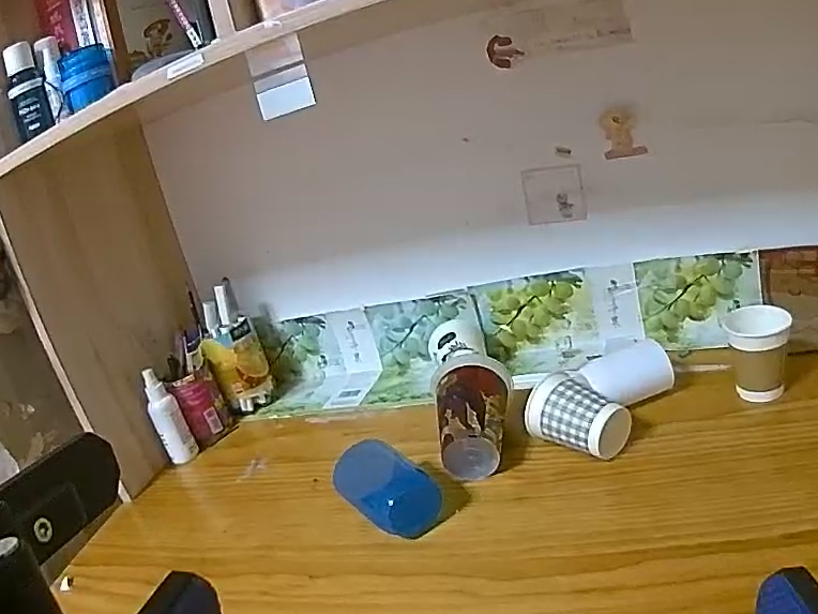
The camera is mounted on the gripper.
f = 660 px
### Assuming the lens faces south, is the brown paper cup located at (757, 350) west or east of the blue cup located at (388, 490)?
west

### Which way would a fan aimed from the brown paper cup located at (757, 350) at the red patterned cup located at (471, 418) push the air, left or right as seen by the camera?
left

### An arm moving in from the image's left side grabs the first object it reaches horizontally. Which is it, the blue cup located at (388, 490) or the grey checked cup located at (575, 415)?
the blue cup

